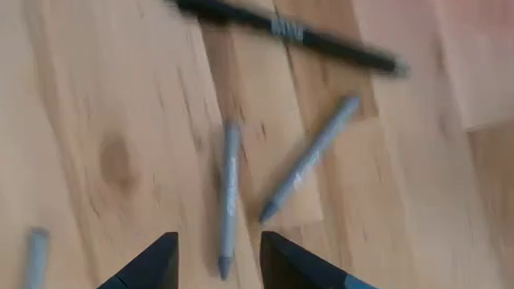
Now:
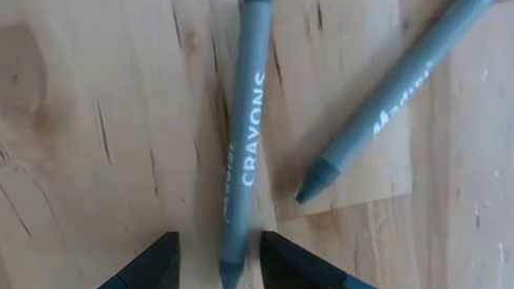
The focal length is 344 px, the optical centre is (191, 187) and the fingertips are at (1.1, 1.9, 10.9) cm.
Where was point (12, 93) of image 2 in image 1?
[110, 170]
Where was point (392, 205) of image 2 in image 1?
[313, 227]
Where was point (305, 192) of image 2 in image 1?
[263, 217]
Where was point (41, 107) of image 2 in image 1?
[125, 177]
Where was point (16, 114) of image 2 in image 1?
[111, 181]
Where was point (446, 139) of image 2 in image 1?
[338, 190]
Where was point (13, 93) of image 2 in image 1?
[111, 170]
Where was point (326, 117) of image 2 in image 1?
[271, 179]
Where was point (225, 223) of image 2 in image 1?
[220, 235]
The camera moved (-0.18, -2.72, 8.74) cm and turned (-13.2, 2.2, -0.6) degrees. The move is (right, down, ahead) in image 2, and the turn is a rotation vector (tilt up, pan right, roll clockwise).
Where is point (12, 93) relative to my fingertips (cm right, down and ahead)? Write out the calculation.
Match in image 1: (110, 170)
Lens distortion: small
Corrected for the turn = (110, 170) rotated by (13.2, -2.2, 0.6) degrees = (93, 87)
Disparity in x = 93 - 12 = 81 px
Pixels from centre = 93 - 191 = -98 px
Depth = (focal length * move right - pixels from centre * move ahead) / disparity = (344 * (-0.18) - (-98) * 8.74) / 81 = (-61.92 - (-856.52)) / 81 = 794.6 / 81 = 9.8 cm
Right of the camera = (x - centre x) * depth / focal length = (12 - 191) * 9.8 / 344 = -5.1 cm
Down from the camera = (y - centre y) * depth / focal length = (93 - 187) * 9.8 / 344 = -2.7 cm
Offset = (right, down, depth) - fingertips = (-5.1, -2.7, 9.8) - (1.1, 1.9, 10.9) = (-6.2, -4.6, -1.1) cm
Is that point where the fingertips would close? no
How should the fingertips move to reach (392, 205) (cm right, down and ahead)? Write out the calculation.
Match in image 1: (313, 227)
Lens distortion: small
Corrected for the turn = (313, 227) rotated by (13.2, -2.2, 0.6) degrees = (298, 149)
Disparity in x = 298 - 392 = -94 px
Pixels from centre = 298 - 191 = 107 px
Depth = (focal length * move right - pixels from centre * move ahead) / disparity = (344 * (-0.18) - 107 * 8.74) / (-94) = (-61.92 - 935.18) / (-94) = -997.1 / (-94) = 10.6 cm
Right of the camera = (x - centre x) * depth / focal length = (392 - 191) * 10.6 / 344 = 6.2 cm
Down from the camera = (y - centre y) * depth / focal length = (205 - 187) * 10.6 / 344 = 0.6 cm
Offset = (right, down, depth) - fingertips = (6.2, 0.6, 10.6) - (1.1, 1.9, 10.9) = (5.1, -1.3, -0.3) cm
Is that point where the fingertips would close? no
